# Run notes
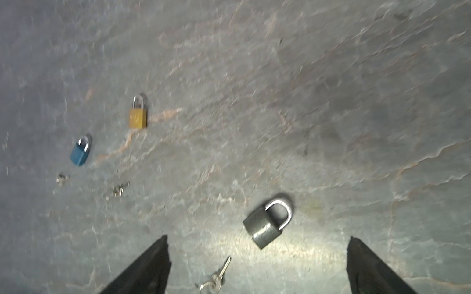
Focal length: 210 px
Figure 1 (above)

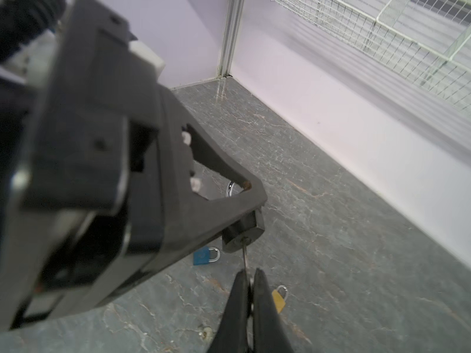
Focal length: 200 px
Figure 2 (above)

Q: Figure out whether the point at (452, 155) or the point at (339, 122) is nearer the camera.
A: point at (452, 155)
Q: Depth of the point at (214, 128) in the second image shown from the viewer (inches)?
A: 20.7
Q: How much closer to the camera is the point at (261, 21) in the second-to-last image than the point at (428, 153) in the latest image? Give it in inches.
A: 8.7
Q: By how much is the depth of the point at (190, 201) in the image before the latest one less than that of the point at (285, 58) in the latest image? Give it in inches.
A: 12.5
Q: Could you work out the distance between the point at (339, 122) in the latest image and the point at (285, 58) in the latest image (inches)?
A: 9.5
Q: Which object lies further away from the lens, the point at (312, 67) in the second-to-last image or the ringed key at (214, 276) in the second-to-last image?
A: ringed key at (214, 276) in the second-to-last image
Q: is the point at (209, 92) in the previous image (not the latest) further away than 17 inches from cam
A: Nope
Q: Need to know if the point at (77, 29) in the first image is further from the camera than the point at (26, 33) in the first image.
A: Nope
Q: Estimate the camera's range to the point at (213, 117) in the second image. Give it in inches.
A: 21.7
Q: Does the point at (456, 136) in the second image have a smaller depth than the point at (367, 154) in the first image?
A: Nope
